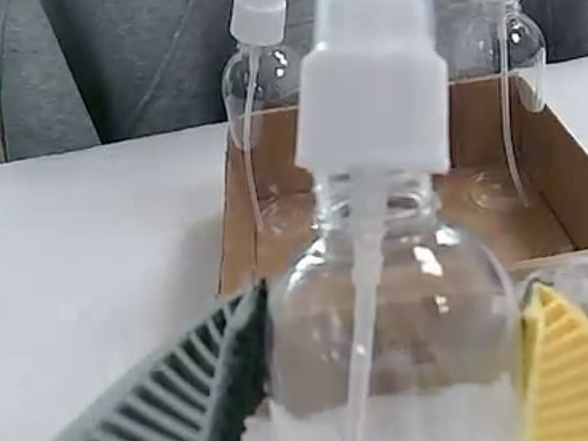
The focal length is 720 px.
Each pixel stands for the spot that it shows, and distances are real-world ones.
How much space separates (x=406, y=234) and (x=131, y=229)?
34.6cm

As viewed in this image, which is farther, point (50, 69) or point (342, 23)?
point (50, 69)

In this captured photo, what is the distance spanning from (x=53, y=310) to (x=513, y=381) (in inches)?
12.57

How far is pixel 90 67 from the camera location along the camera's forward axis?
51.9 centimetres

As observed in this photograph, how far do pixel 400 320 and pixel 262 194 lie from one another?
29.6 cm

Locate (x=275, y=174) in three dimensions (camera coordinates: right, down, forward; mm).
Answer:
(-10, -24, 386)

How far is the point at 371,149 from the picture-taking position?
0.096 metres

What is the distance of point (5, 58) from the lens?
0.489 meters

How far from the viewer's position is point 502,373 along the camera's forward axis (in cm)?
11.2

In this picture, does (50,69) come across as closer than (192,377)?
No

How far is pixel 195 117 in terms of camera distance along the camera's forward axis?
1.805 feet

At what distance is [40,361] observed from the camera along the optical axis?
0.361m

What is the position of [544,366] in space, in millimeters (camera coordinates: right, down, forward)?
(36, 21, 104)

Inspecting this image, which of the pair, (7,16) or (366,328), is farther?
(7,16)

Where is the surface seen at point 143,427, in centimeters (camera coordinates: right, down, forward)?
(-1.8, 2.5, 9.2)

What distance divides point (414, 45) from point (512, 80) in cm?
27.0

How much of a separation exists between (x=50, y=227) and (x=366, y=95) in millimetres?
392

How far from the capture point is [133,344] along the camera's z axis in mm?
354

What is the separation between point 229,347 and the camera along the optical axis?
0.110 m

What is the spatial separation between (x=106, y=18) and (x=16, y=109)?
92 mm

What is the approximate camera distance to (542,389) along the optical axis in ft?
0.326
